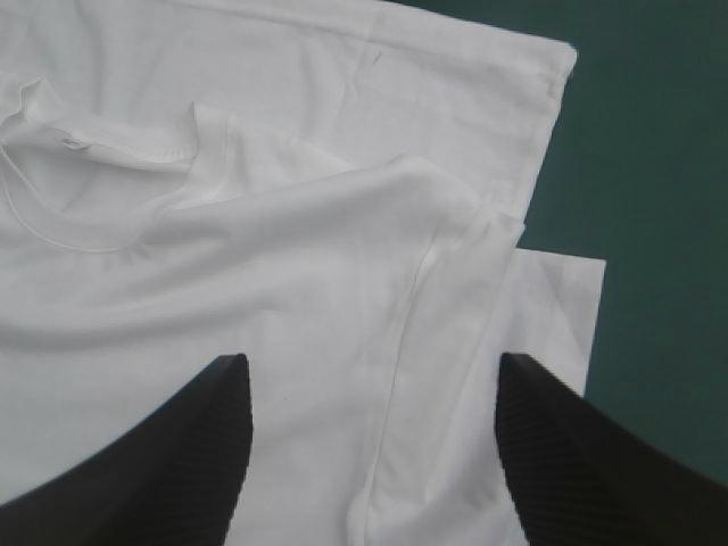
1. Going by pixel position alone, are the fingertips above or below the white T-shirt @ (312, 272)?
The fingertips appear below the white T-shirt @ (312, 272) in the shot.
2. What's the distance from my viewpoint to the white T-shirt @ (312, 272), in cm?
Seen from the camera, the white T-shirt @ (312, 272) lies at a depth of 33.0 centimetres.
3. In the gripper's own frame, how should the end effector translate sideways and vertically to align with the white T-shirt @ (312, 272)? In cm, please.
In the gripper's frame, pointing the fingers straight at the white T-shirt @ (312, 272) calls for a shift of 3.2 centimetres to the left and 5.8 centimetres down.
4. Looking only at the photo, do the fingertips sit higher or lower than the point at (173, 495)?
In the photo, the fingertips appear higher than the point at (173, 495).
